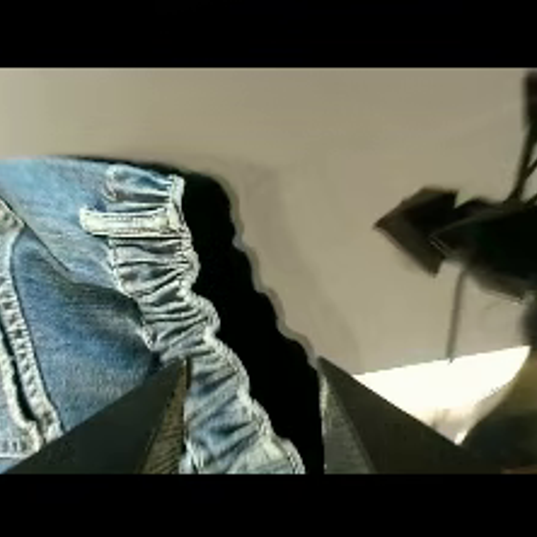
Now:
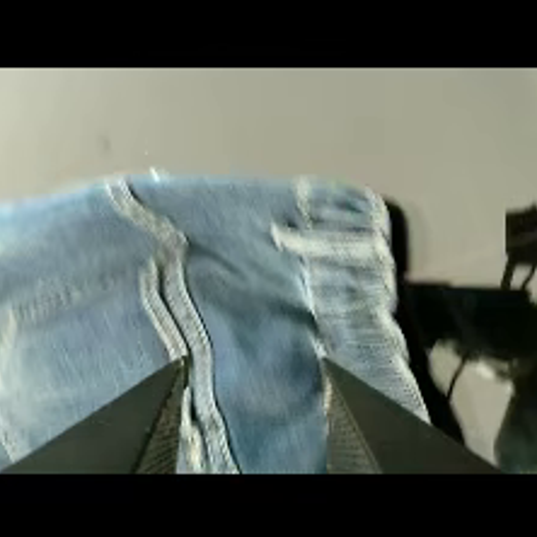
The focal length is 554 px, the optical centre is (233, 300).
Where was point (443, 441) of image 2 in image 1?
on the gripper
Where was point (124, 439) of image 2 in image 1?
on the gripper
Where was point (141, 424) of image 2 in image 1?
on the gripper
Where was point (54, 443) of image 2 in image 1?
on the gripper
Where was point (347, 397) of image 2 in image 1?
on the gripper
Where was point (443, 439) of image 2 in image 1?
on the gripper
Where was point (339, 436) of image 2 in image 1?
on the gripper
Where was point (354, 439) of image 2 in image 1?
on the gripper
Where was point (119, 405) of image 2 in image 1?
on the gripper
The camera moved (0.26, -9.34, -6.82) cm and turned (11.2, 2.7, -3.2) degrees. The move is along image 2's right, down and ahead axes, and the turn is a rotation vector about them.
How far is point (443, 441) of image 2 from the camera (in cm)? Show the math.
Same point in image 1: it moves with the camera, so can't triangulate
Depth by eye ≈ 11.3 cm
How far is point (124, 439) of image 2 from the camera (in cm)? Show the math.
Same point in image 1: it moves with the camera, so can't triangulate
Depth by eye ≈ 11.2 cm
